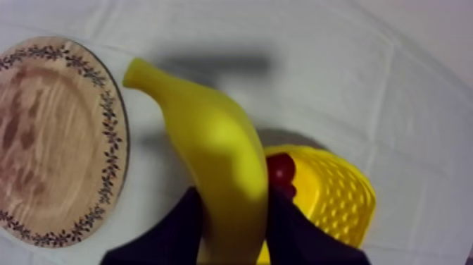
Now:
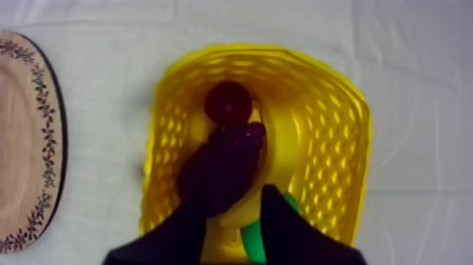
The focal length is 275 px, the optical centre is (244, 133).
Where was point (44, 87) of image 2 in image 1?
[113, 115]
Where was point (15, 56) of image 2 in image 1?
[84, 74]
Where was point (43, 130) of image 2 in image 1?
[106, 153]
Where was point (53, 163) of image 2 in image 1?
[111, 184]
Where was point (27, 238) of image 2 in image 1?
[70, 239]
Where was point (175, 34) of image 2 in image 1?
[240, 98]
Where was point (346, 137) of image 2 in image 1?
[353, 212]
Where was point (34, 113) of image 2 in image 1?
[98, 135]
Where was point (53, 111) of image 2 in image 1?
[120, 140]
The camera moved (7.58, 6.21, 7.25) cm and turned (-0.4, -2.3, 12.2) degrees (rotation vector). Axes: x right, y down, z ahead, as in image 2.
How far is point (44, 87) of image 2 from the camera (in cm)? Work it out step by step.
In image 1: (113, 115)
Lens distortion: too large to triangulate
Depth by eye: about 25.0 cm
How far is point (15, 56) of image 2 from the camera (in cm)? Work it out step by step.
In image 1: (84, 74)
Lens distortion: too large to triangulate
Depth by eye: about 24.5 cm
